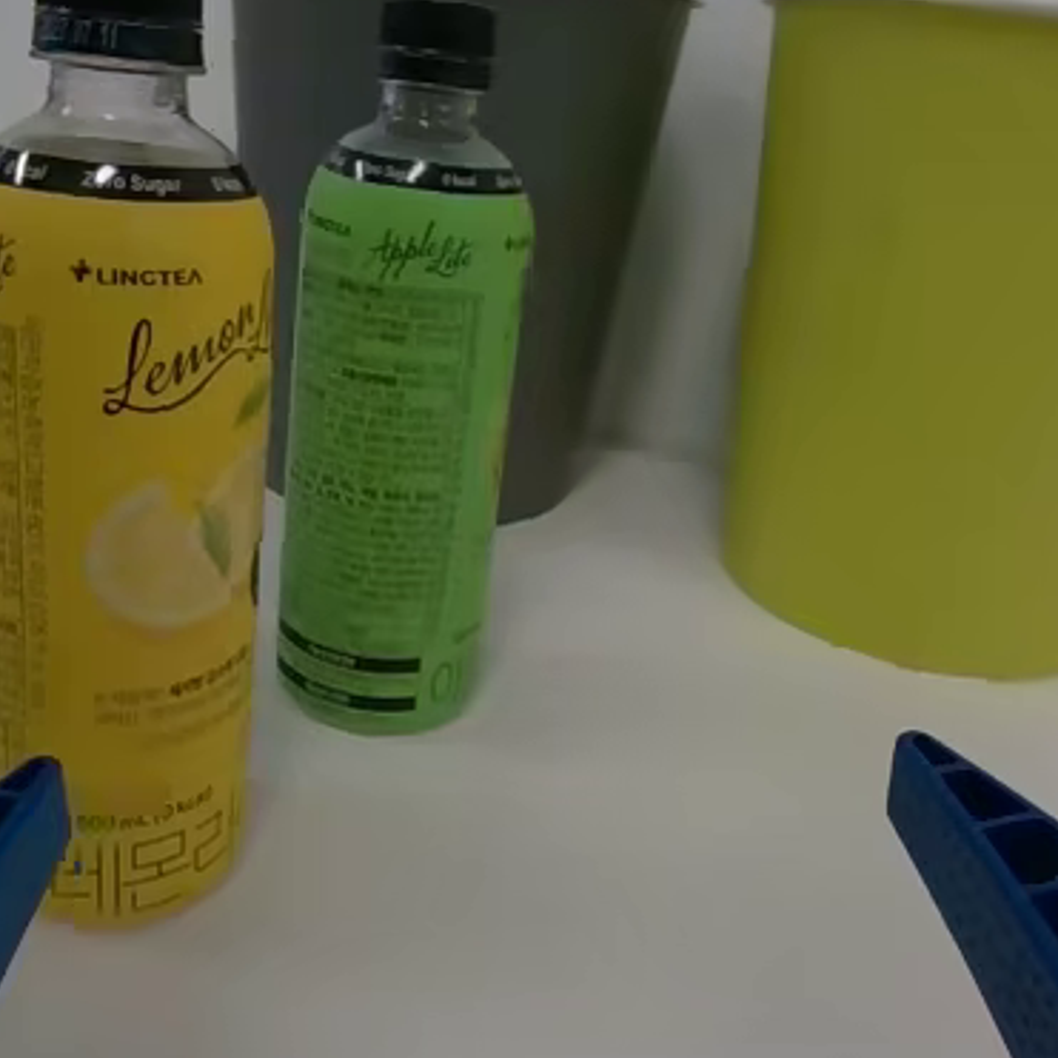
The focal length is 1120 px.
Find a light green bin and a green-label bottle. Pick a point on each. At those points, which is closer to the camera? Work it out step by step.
Light green bin: at (956, 352), depth ≈ 36.9 cm
Green-label bottle: at (397, 380), depth ≈ 29.5 cm
Depths: 29.5 < 36.9
Closer: green-label bottle
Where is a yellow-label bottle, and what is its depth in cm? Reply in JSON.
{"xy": [112, 452], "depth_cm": 21.1}
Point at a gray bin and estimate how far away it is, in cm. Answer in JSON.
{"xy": [554, 226], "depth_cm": 44.2}
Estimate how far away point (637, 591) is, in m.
0.453
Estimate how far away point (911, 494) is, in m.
0.393
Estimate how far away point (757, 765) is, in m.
0.346
